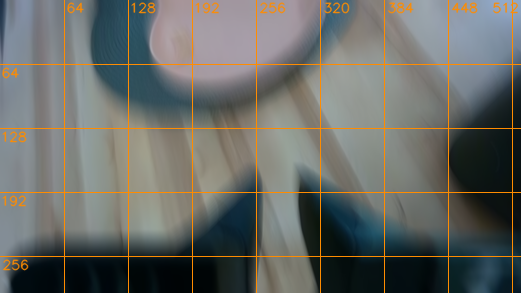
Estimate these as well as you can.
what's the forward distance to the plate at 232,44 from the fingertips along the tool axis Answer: Approx. 8.0 inches.
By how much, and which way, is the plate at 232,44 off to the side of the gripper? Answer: For the plate at 232,44: 1.6 inches left.
